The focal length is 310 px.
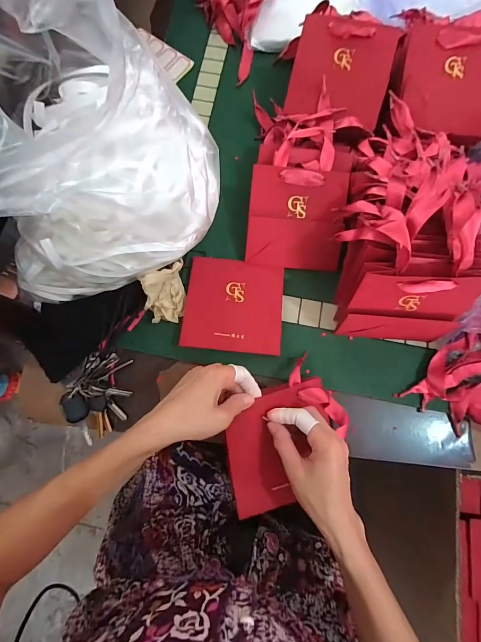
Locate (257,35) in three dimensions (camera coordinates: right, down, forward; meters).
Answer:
(0.031, -0.513, 0.537)

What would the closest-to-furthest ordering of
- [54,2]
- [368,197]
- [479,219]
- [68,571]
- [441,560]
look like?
1. [54,2]
2. [479,219]
3. [368,197]
4. [441,560]
5. [68,571]

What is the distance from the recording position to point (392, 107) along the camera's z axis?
44.1cm

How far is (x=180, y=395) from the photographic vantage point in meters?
0.33

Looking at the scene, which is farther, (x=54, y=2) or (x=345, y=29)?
(x=345, y=29)

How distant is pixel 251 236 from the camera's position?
45.3cm

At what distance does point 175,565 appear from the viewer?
41.2 centimetres

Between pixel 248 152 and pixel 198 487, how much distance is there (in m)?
0.55

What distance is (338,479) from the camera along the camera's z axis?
1.083 feet

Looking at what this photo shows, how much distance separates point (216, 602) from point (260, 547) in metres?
0.14

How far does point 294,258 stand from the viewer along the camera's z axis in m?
0.46

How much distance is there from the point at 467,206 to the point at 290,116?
28.2 centimetres

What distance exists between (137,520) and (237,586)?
0.760 feet

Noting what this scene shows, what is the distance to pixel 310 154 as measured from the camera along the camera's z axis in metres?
0.45

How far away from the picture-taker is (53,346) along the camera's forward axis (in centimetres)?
44.4

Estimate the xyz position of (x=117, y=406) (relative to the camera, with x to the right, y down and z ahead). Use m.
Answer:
(-0.174, 0.118, 0.440)

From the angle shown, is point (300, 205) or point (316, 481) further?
point (300, 205)

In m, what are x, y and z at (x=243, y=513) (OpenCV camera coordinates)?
(0.003, 0.226, 0.380)

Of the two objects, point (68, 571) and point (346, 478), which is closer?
point (346, 478)

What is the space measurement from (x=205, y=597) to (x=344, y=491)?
0.546ft

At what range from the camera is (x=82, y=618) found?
350 millimetres

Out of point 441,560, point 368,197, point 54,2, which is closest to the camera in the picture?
point 54,2

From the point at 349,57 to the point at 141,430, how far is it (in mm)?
574
